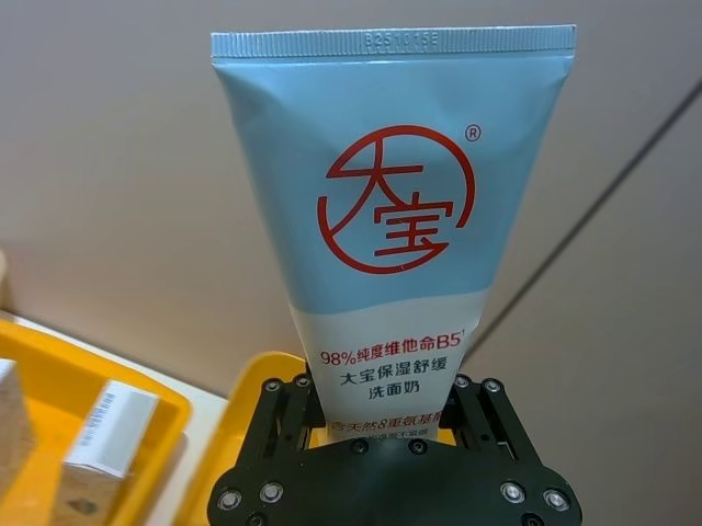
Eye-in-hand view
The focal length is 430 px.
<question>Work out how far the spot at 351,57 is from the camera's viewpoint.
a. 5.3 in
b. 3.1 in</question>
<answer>b</answer>
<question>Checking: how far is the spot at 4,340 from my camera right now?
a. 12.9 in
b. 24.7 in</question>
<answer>a</answer>
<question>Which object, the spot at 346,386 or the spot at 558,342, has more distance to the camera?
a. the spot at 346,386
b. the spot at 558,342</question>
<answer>b</answer>
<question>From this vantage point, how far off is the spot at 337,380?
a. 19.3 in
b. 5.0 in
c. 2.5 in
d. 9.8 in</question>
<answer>b</answer>
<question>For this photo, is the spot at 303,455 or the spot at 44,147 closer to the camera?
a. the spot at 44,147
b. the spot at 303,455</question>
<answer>b</answer>
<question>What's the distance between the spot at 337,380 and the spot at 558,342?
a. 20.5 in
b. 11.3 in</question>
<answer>b</answer>
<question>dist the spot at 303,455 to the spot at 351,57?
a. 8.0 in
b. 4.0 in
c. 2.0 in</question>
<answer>b</answer>
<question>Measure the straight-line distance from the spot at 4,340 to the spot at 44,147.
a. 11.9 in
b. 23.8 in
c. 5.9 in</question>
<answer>c</answer>
